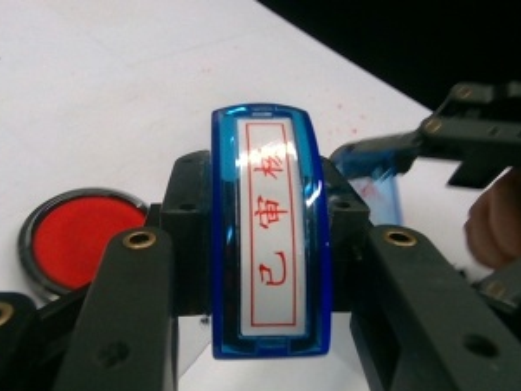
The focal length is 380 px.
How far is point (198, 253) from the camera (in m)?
0.09
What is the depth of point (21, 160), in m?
0.21
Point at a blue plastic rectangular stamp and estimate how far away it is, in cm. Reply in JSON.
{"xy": [272, 296], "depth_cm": 7.9}
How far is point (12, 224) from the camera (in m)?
0.18
